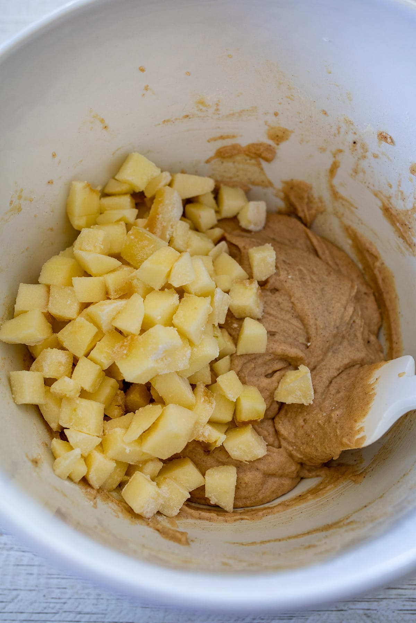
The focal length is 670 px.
open gripper how much for the diced apple at x=150, y=354, in centimetres?
=> Roughly 2.3 cm.
Could you tell me how long the peeled apple cube at x=169, y=432 is in the real world, in centimetres?
=> Probably 3.0 cm.
How wide does the hand have to open to take the peeled apple cube at x=169, y=432, in centimetres?
=> I'd estimate 1.9 cm.
